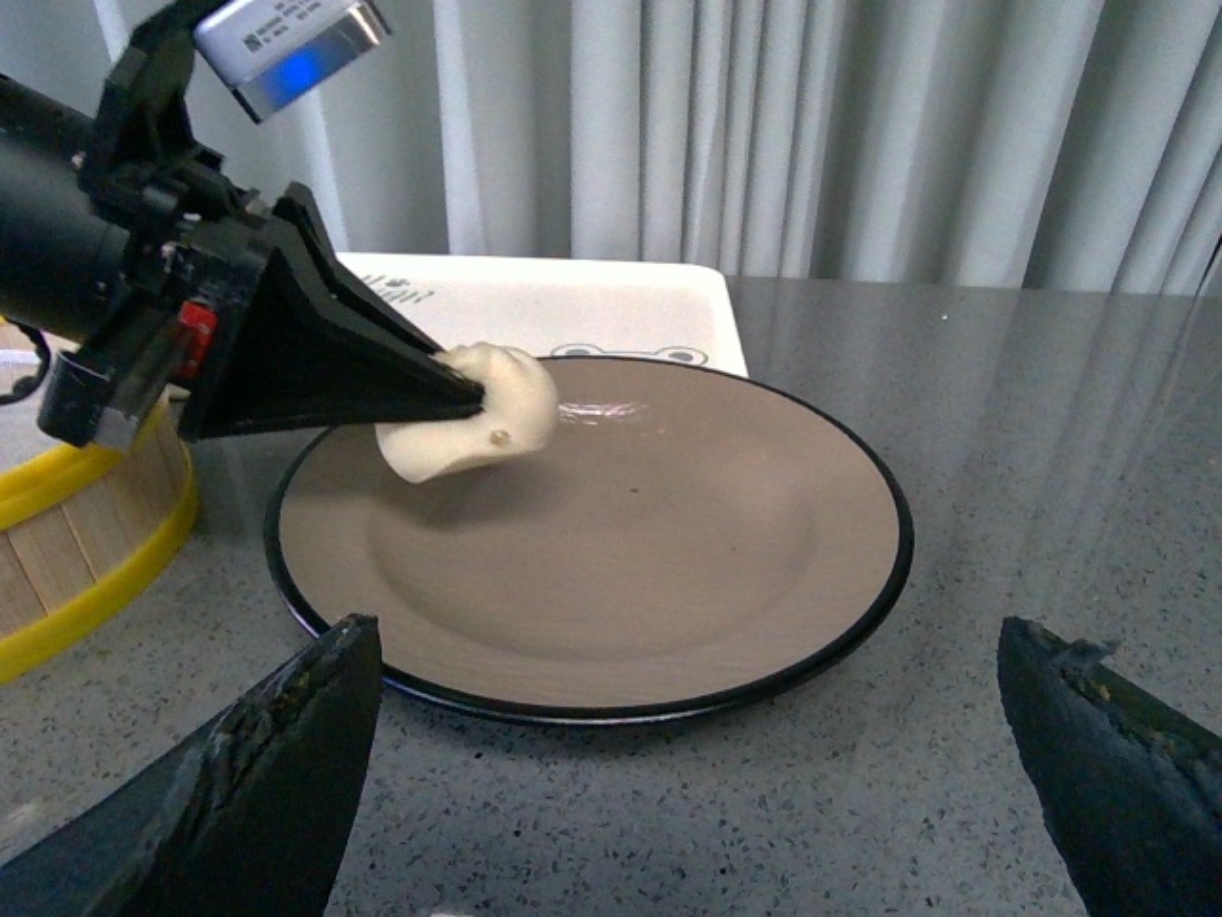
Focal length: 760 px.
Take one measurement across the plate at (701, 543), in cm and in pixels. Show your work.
Physical size ≈ 20.4 cm
Opposite edges: (266, 540), (911, 540)
Size in the image = 911 − 266 = 645 px
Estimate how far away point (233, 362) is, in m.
0.212
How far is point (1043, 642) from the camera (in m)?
0.091
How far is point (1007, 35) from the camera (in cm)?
58.1
